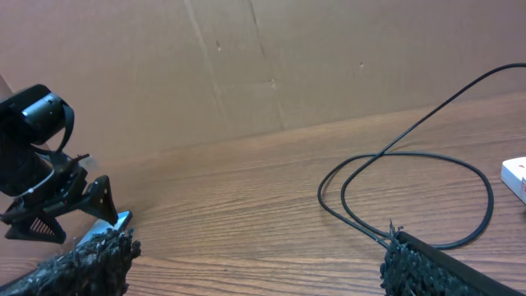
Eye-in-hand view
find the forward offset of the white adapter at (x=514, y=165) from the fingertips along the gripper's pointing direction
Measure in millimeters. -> 193 millimeters
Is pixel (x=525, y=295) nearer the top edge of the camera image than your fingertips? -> no
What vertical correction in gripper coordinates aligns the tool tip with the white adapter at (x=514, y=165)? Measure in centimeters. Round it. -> down: 7 centimeters
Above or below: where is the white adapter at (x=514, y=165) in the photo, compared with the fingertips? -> above
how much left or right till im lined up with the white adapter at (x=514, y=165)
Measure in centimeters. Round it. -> right: 28 centimeters
